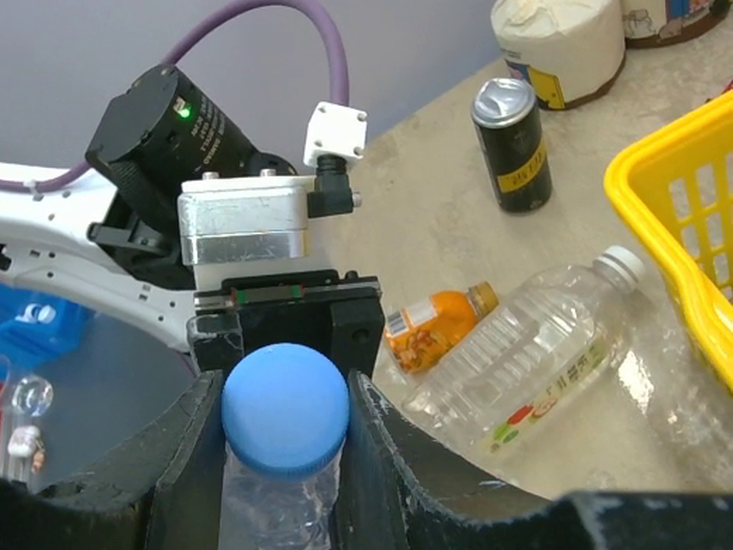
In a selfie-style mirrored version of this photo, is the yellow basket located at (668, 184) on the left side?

yes

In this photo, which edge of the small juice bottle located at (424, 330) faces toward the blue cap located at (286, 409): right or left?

left

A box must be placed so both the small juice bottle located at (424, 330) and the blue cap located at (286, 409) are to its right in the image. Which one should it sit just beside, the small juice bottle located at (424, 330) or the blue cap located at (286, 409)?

the blue cap

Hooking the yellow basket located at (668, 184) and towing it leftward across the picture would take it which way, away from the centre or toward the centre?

toward the centre

